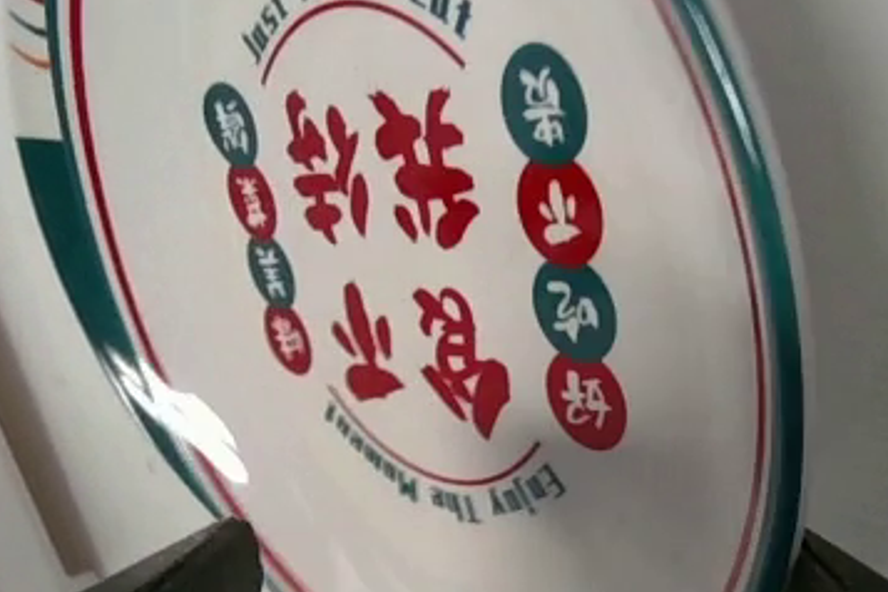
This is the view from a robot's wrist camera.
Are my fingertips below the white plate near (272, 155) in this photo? Yes.
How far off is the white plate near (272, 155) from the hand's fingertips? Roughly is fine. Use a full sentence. Distance from the claw tips to the white plate near (272, 155) is estimated at 10 cm.
